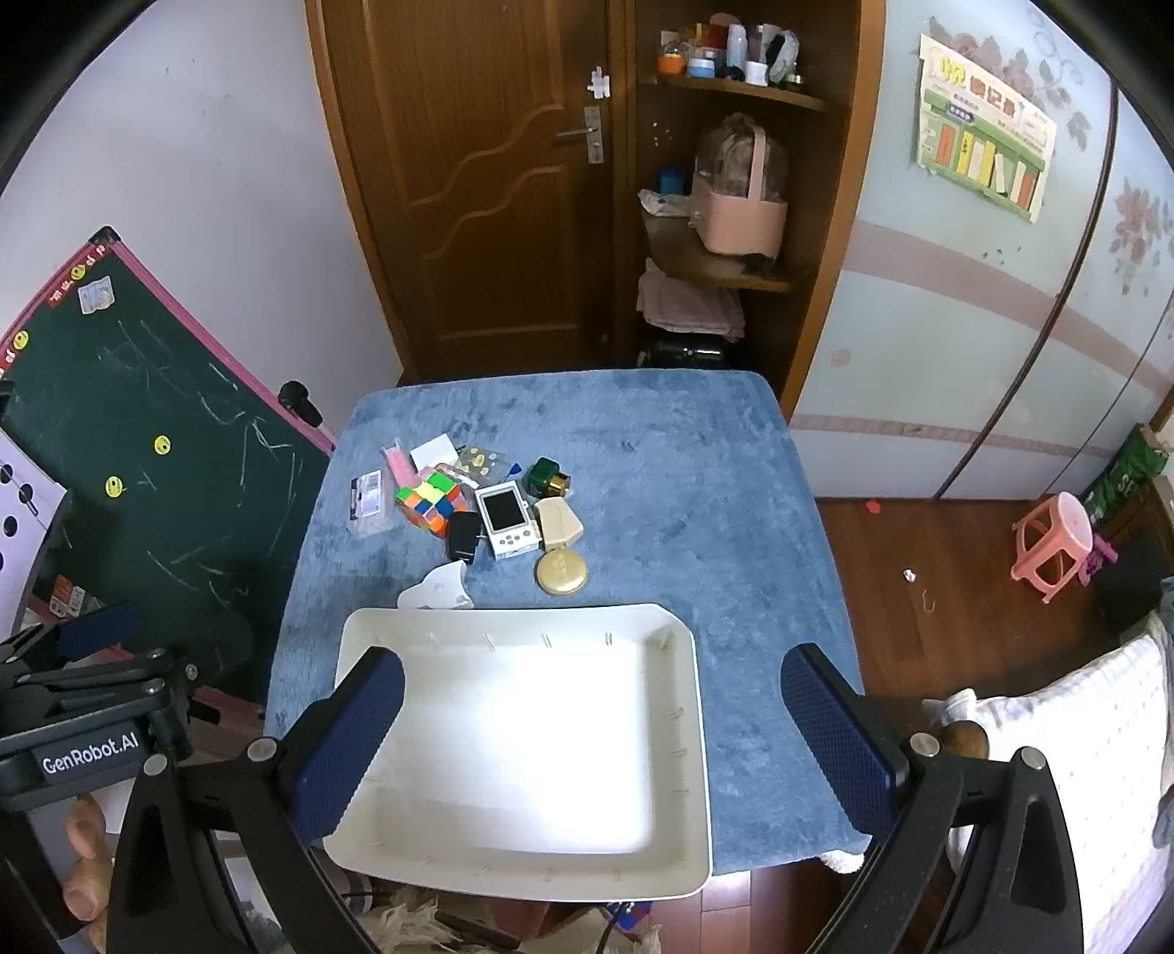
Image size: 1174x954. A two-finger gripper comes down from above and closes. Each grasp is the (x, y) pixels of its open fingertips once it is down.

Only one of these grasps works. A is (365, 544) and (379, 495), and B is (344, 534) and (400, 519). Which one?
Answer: B

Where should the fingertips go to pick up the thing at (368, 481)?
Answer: [[349, 507], [401, 495]]

